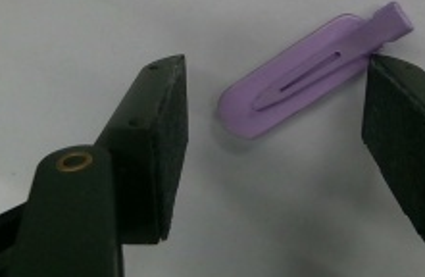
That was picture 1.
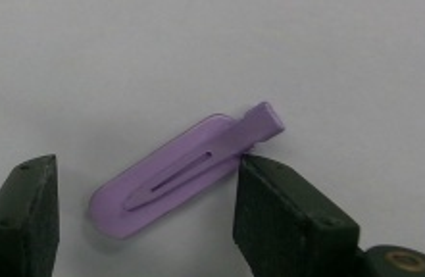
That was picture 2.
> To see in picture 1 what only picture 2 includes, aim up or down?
Up.
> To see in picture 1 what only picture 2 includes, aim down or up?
Up.
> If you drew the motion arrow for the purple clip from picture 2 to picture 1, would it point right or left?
Right.
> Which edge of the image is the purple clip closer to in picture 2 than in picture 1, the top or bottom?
Bottom.
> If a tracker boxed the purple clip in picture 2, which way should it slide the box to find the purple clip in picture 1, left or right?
Right.
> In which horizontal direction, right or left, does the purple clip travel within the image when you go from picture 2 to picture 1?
Right.
